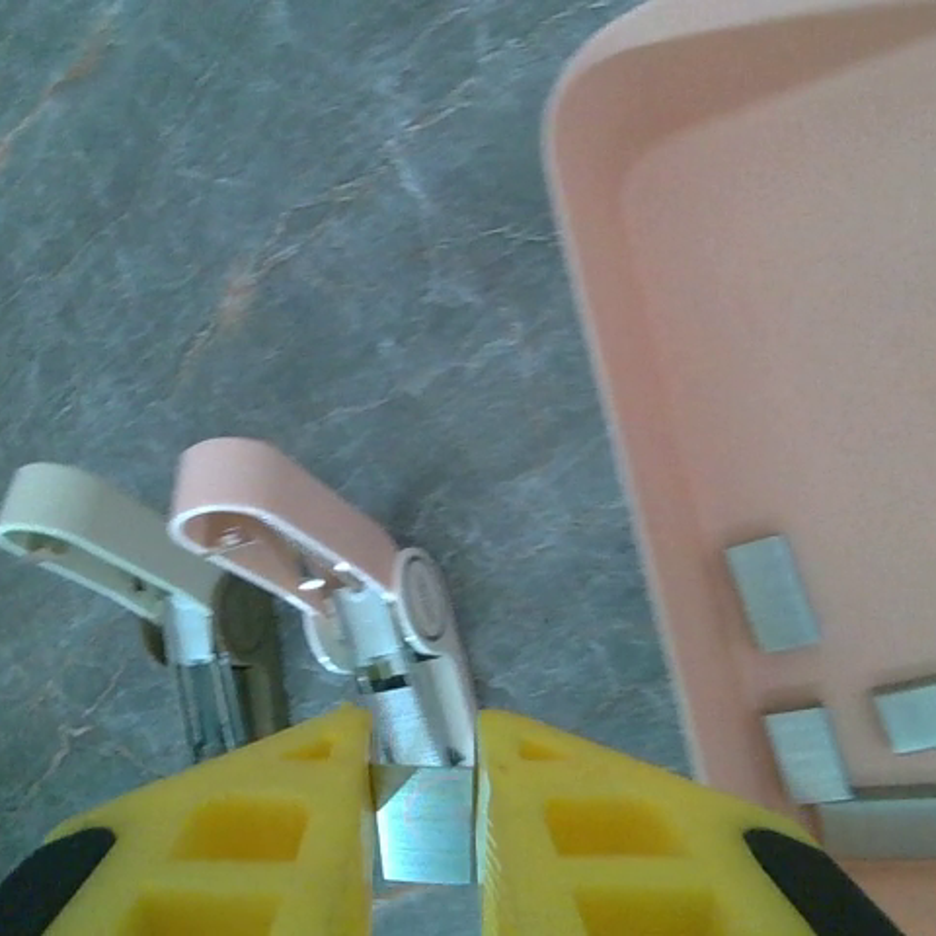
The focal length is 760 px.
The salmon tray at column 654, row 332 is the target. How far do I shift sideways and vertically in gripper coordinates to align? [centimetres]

Right: 5.1 cm and up: 2.3 cm

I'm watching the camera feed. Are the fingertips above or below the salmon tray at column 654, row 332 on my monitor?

Below

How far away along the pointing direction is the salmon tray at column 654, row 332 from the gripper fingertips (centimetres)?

10.1 cm

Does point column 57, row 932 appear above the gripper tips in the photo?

No

